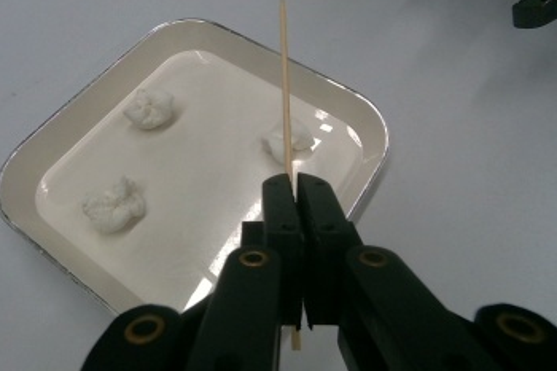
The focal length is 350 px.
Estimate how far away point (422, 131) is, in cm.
19.2
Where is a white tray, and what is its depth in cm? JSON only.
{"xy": [198, 163], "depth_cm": 18.2}
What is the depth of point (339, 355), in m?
0.144
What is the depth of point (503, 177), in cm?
17.9
